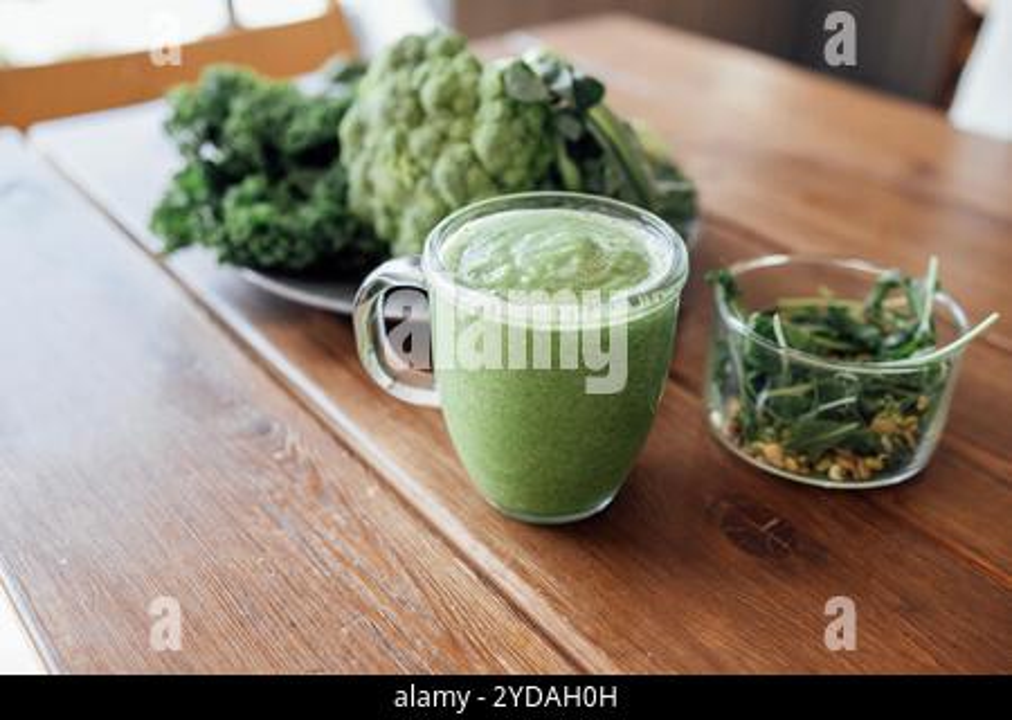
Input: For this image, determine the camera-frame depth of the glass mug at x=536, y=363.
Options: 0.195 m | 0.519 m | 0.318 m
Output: 0.519 m
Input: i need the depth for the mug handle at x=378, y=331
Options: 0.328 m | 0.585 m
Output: 0.585 m
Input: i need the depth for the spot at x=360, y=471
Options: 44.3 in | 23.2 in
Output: 23.2 in
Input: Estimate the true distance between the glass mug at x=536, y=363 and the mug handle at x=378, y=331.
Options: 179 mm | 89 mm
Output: 89 mm
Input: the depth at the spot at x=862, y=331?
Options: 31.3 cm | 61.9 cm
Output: 61.9 cm
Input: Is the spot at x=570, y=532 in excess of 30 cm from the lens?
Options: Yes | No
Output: Yes
